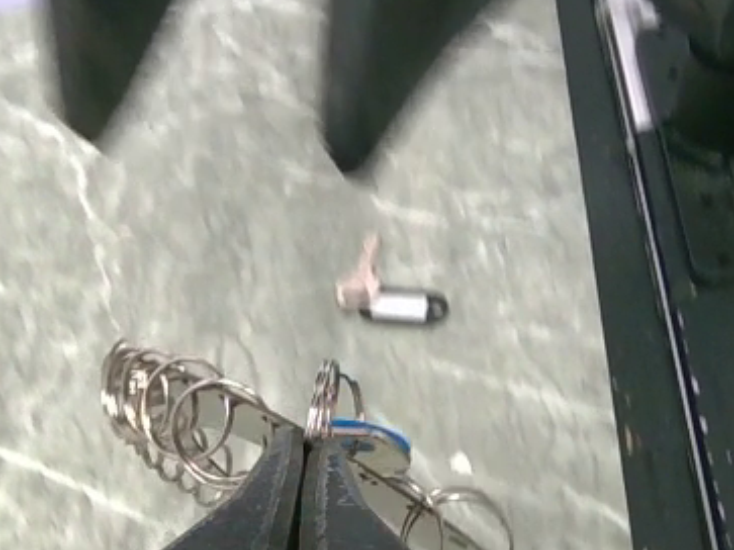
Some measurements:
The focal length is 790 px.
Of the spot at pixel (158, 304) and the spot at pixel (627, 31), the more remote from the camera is the spot at pixel (627, 31).
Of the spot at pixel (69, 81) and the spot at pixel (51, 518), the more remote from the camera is the spot at pixel (51, 518).
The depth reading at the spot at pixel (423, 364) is 40 cm.
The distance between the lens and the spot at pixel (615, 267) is 43 cm.
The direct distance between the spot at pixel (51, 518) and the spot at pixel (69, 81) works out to 30 cm.
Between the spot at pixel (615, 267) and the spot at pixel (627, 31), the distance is 19 cm.
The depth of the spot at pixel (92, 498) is 39 cm.
